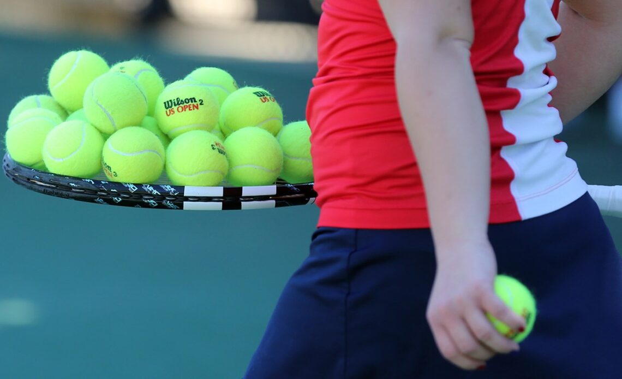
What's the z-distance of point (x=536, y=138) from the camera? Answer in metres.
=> 1.43 m
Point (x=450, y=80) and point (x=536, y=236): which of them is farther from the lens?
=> Point (x=536, y=236)
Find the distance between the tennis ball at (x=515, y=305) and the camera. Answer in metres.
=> 1.25 m
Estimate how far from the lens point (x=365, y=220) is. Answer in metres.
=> 1.40 m
